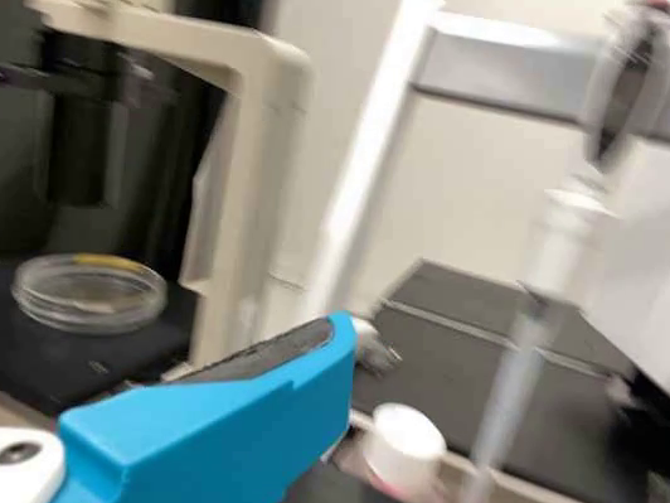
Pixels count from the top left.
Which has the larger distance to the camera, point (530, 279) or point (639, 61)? That would be point (530, 279).
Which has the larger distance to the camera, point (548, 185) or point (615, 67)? That would be point (548, 185).
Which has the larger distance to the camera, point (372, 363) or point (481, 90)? That would be point (372, 363).
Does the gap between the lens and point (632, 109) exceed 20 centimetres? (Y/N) Y
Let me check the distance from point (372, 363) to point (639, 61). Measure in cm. 30.0 centimetres or so.
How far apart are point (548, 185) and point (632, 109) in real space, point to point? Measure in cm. About 68.9 centimetres, straight-line.
